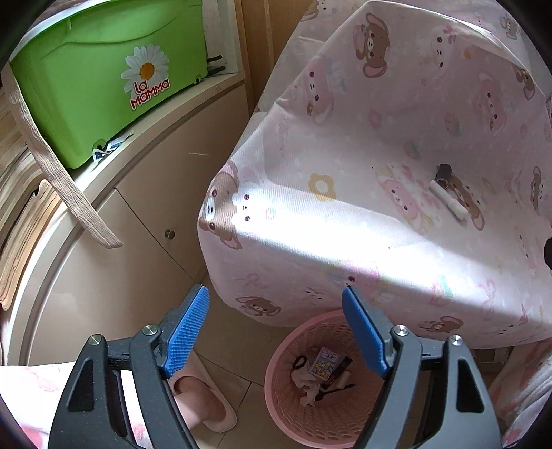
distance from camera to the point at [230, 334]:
50.1 cm.
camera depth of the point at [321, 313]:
33.4 cm.
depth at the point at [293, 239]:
15.4 cm.
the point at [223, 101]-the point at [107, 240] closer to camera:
The point at [107, 240].
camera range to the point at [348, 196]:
17.6 cm.
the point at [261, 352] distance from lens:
47.1 cm.
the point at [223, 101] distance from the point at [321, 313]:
49.7 cm.
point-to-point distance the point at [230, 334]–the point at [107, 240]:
38.8 cm.
